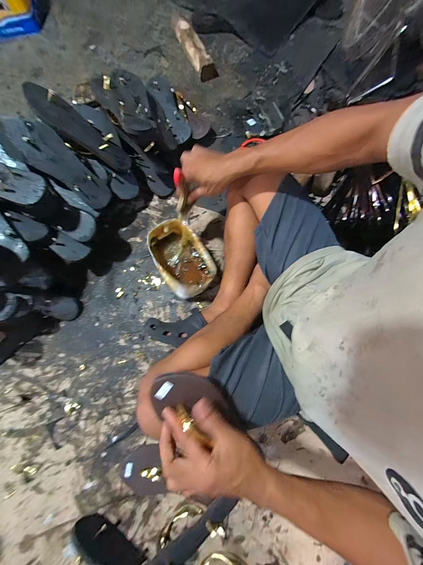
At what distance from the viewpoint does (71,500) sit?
51.9cm

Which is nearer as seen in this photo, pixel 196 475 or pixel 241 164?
pixel 196 475

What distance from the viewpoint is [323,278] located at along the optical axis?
0.43m

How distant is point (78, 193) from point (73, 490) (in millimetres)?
736

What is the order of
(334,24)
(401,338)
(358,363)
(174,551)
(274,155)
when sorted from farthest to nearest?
(334,24) > (174,551) > (274,155) > (358,363) > (401,338)

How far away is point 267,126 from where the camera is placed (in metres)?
0.69

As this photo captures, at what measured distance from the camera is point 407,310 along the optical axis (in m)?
0.20

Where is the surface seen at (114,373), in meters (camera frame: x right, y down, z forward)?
(-0.263, 0.248, 0.576)

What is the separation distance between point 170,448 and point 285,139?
19.76 inches

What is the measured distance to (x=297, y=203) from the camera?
45.2 cm

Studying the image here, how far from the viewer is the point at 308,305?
0.38m

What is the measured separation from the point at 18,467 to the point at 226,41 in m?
1.48

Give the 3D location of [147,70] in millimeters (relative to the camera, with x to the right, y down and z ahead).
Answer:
(-234, -782, 780)

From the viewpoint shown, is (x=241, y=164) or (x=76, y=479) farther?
(x=76, y=479)

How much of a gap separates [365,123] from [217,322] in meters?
0.41

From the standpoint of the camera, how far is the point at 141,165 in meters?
0.64

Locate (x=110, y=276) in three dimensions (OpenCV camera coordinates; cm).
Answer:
(-30.2, -1.7, 63.4)

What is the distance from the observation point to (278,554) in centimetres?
49.6

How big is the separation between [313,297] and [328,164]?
22.7 cm

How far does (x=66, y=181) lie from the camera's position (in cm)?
51.0

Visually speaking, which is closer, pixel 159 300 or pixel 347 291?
pixel 347 291

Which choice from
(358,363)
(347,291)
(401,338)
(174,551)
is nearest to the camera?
(401,338)

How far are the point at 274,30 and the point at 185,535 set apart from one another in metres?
1.95
